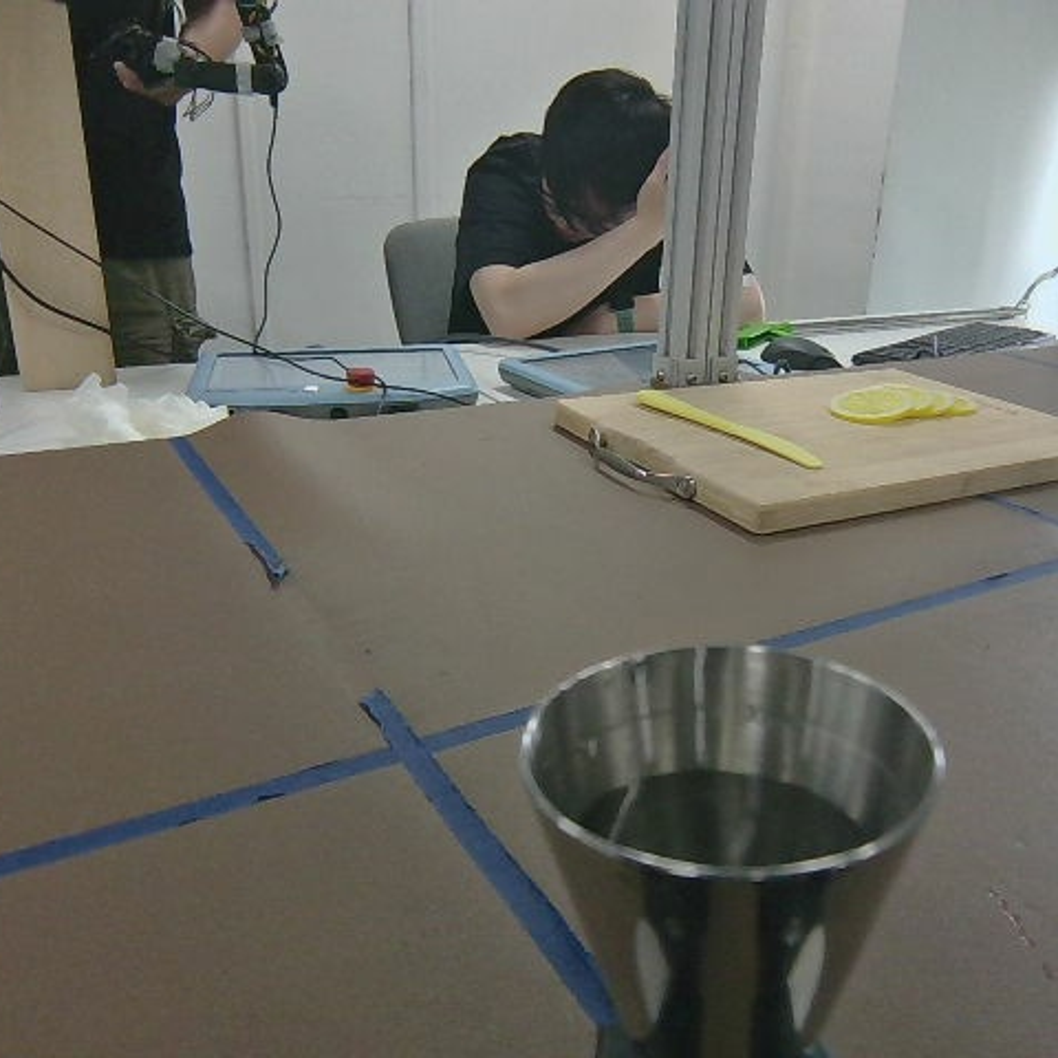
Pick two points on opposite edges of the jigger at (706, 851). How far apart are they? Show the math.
True size ≈ 5.8 cm
Edges: (554, 851), (904, 851)
Size in pixels = 904 - 554 = 350 px
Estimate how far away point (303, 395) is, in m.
1.05
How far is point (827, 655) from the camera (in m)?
0.42
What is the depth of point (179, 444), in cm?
63.8
